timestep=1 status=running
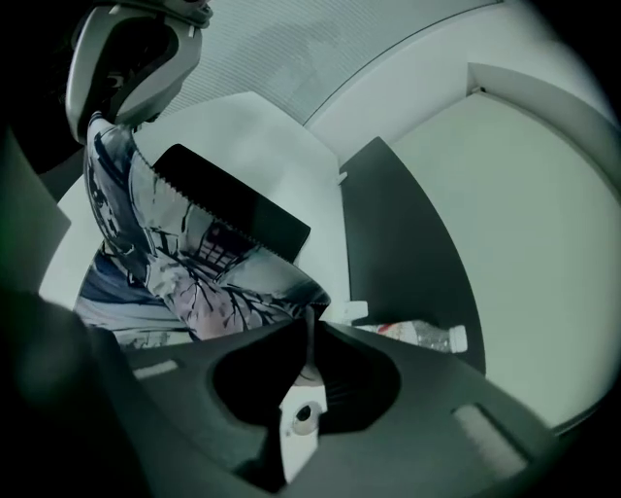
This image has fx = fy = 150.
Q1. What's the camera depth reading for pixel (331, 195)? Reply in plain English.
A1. I'd estimate 503 millimetres.

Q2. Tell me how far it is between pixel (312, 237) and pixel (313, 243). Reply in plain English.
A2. Somewhere around 15 millimetres.

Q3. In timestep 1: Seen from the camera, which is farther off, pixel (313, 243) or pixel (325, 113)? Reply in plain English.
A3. Pixel (325, 113) is deeper.

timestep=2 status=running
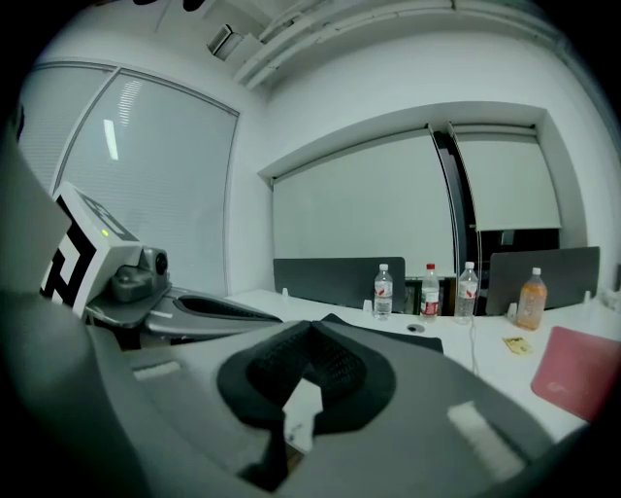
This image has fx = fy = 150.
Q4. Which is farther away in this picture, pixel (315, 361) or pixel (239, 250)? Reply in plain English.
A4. Pixel (239, 250) is deeper.

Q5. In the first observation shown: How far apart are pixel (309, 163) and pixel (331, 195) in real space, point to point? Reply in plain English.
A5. It comes to 144 millimetres.

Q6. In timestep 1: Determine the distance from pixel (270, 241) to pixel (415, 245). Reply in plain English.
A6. My estimate is 282 millimetres.

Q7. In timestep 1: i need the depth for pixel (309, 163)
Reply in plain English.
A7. It's 494 millimetres away.

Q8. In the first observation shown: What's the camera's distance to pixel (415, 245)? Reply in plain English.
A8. Maybe 258 millimetres.

